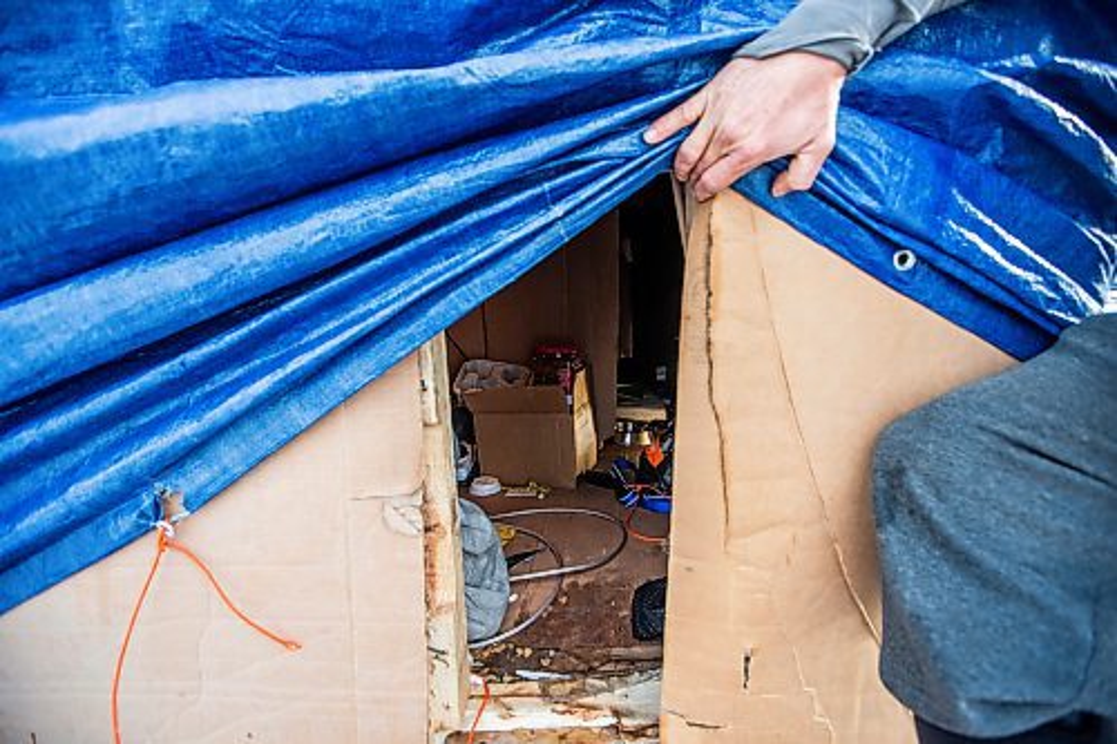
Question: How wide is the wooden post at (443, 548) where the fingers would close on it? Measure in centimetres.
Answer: 4.1 cm

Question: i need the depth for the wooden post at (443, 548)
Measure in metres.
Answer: 1.059 m

